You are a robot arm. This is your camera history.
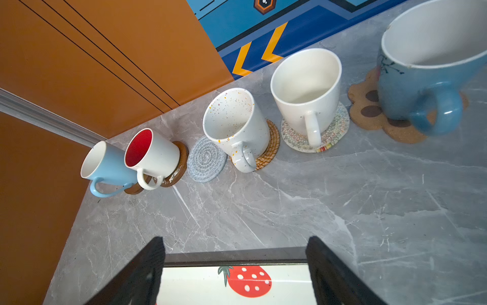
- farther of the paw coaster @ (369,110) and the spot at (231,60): the spot at (231,60)
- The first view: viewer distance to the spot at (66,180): 22.6 inches
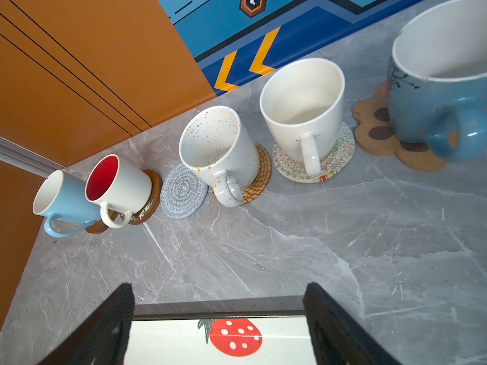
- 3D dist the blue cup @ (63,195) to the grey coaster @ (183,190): 8.4 inches
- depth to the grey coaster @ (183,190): 14.2 inches
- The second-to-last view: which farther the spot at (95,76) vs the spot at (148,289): the spot at (95,76)
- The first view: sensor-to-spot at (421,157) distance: 8.3 inches
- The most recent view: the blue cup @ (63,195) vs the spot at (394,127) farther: the blue cup @ (63,195)
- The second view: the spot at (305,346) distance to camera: 8.6 inches
